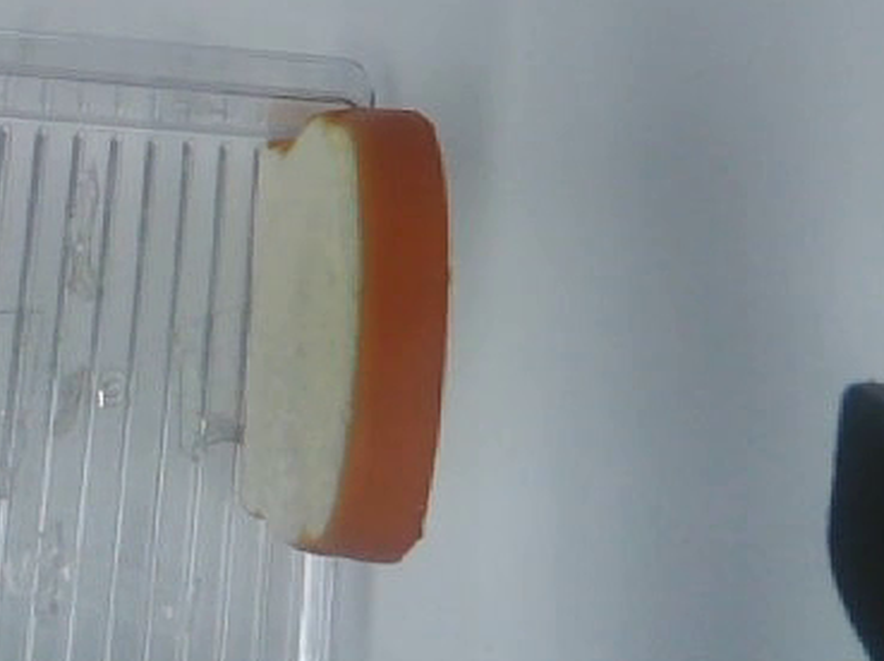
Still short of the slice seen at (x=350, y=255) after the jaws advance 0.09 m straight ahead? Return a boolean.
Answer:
True
